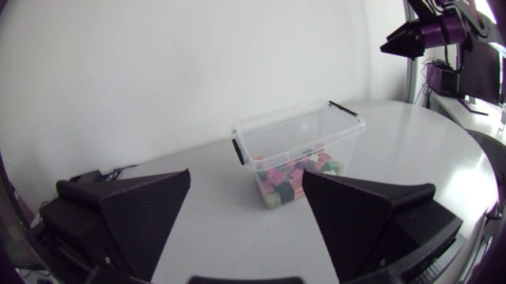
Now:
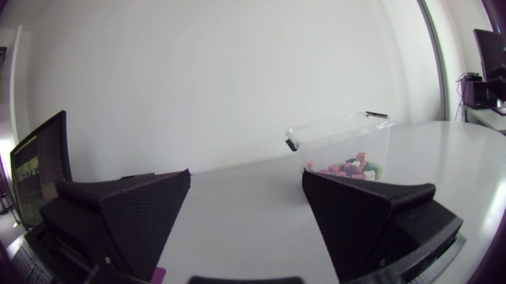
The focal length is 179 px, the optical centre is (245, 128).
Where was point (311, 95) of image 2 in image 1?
[262, 68]
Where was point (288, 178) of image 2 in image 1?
[238, 169]
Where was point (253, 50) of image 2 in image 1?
[193, 17]
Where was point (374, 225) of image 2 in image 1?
on the gripper
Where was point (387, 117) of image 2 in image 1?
[356, 116]
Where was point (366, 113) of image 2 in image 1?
[329, 103]
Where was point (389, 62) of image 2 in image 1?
[354, 35]
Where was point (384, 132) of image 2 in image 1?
[351, 136]
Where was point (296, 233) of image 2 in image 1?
[252, 249]
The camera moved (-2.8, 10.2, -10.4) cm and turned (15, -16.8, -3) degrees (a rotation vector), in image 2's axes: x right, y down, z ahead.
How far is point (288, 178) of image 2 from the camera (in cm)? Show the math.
Match in image 1: (238, 169)
Lens distortion: small
Without the rotation = (238, 169) rotated by (-15, 16.8, 3) degrees = (290, 226)
Shift in y = 226 - 178 = 48 px
Pixels from centre = 226 - 128 = 98 px
Depth = (focal length * move down - pixels from centre * move ahead) / shift = (179 * 10.2 - 98 * (-10.4)) / 48 = (1825.8 - (-1019.2)) / 48 = 2845 / 48 = 59.3 cm
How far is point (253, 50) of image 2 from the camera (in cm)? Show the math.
Match in image 1: (193, 17)
Lens distortion: too large to triangulate
Depth by eye: about 73.6 cm
